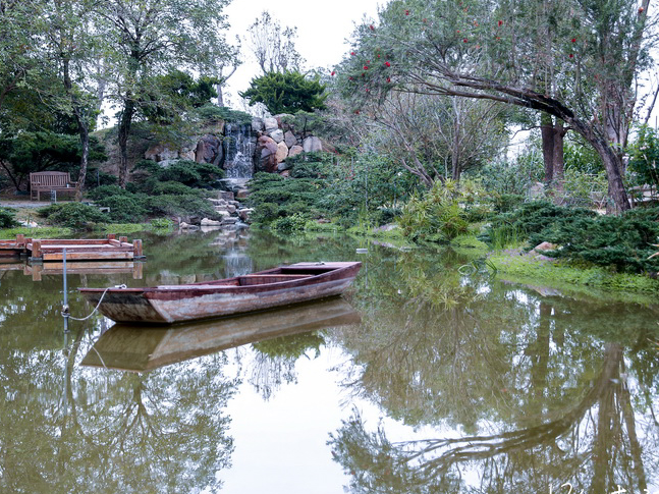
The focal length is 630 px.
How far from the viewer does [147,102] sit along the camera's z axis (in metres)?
23.2

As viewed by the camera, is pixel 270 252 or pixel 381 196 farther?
pixel 381 196

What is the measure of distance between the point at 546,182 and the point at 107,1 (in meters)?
16.0

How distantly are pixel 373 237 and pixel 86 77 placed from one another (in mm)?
12217

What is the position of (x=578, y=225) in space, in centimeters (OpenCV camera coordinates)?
(374, -33, 979)

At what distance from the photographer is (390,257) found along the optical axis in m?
14.4

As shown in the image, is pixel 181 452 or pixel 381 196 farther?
pixel 381 196

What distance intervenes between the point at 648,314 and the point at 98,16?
67.5 feet

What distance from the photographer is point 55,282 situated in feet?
34.4

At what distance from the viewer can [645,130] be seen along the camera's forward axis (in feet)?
31.7

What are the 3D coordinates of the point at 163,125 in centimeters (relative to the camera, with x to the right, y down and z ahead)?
(-695, -507, 2614)

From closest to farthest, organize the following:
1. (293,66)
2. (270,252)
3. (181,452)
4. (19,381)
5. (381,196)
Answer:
(181,452) < (19,381) < (270,252) < (381,196) < (293,66)

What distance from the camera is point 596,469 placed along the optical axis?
3740mm

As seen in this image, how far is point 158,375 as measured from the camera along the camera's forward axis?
18.0 ft

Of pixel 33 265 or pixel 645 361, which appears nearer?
pixel 645 361

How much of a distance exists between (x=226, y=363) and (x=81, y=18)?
18081 mm

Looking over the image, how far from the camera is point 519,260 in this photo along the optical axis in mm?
11497

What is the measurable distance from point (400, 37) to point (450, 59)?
0.93 meters

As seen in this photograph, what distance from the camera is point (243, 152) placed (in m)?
29.9

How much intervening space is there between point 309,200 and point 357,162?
12.2 feet

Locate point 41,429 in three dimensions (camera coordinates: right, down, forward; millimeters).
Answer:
(-1974, 1248, 4276)

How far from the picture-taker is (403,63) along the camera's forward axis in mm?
10066

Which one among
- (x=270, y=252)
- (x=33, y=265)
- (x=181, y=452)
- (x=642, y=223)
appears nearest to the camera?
(x=181, y=452)
